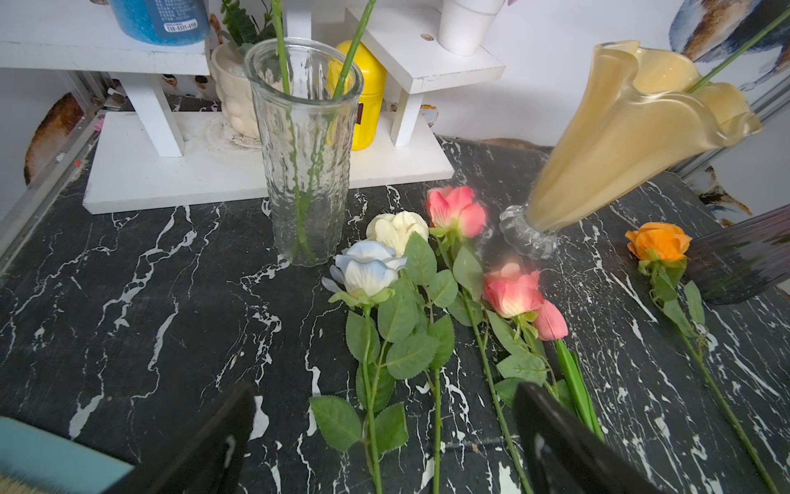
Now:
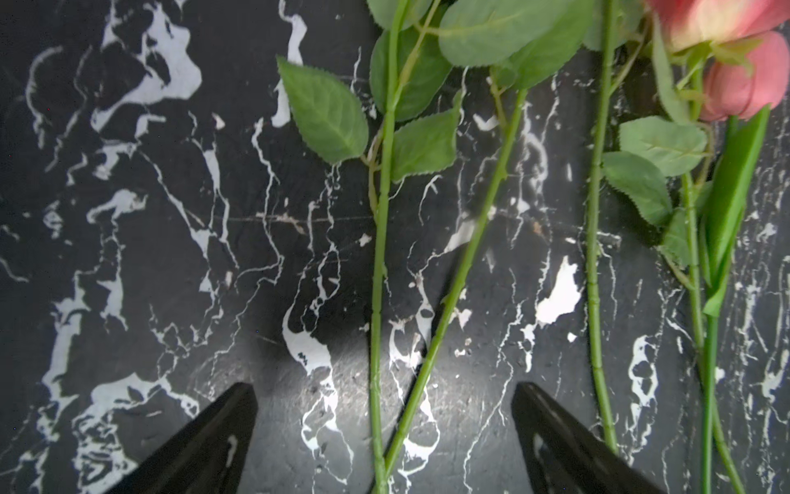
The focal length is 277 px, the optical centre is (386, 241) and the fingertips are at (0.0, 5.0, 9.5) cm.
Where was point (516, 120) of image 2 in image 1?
[438, 387]
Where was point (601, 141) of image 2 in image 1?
[490, 378]
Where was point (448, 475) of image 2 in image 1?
out of view
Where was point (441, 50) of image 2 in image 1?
[389, 372]
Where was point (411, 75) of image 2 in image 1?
[377, 385]
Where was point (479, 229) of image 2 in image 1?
[437, 465]
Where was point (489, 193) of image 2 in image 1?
[436, 437]
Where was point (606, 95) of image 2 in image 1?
[483, 350]
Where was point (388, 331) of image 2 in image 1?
out of view
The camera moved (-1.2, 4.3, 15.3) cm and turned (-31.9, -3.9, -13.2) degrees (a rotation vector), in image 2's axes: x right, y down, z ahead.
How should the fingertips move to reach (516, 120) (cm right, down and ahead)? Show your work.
In image 1: (438, 387)
Lens distortion: small, but non-square pixels can throw off triangulation
Depth ~ 14.8 cm
Right of the camera ~ 7.0 cm
Down from the camera ~ -6.1 cm
From the fingertips = (right, down, depth) - fingertips = (7.0, -6.1, 14.8) - (0.0, 5.0, 9.5) = (7.0, -11.1, 5.3) cm
Between the fingers? no
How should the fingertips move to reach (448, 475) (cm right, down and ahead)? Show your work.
In image 1: out of view, so can't triangulate
Depth ~ 15.2 cm
Right of the camera ~ 3.4 cm
Down from the camera ~ 12.1 cm
From the fingertips = (right, down, depth) - fingertips = (3.4, 12.1, 15.2) - (0.0, 5.0, 9.5) = (3.4, 7.1, 5.7) cm
Between the fingers? no
